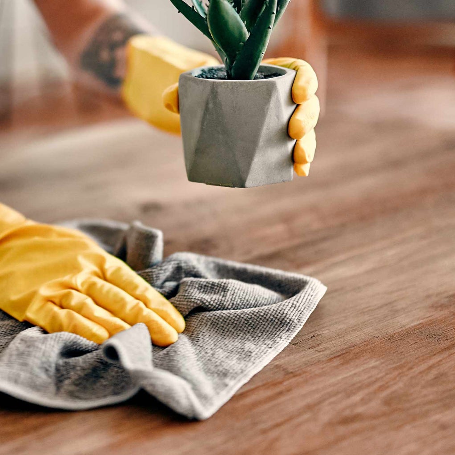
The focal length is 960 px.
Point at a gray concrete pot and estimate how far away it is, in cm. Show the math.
Pixel: (237, 127)
Edges: (193, 69), (277, 182)
Size in pixels = √((277 - 193)² + (182 - 69)²) = 141 px
Actual size ≈ 11.6 cm
Distance = focal length × actual size / size in pixels = 960 × 11.6 / 141 = 79.0 cm
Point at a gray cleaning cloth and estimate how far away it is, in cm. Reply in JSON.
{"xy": [126, 359], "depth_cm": 71.0}
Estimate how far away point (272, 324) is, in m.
0.79
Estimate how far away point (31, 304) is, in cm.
81.8
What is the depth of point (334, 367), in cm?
74.5
